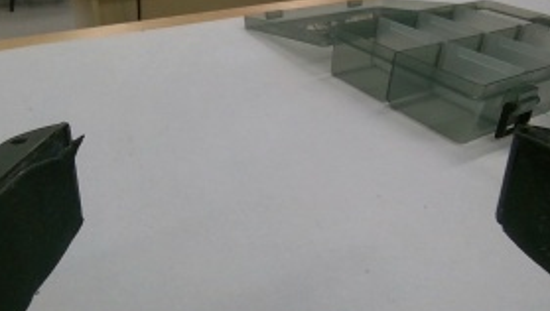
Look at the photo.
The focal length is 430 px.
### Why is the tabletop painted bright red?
It isn't red; it's white

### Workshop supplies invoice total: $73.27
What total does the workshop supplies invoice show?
$73.27

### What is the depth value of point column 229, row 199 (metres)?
0.22 meters, roughly.

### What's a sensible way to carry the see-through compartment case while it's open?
Keep it level, supported from below

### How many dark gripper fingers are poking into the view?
Two

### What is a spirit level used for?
A spirit level is used to check whether a surface is perfectly horizontal or vertical.

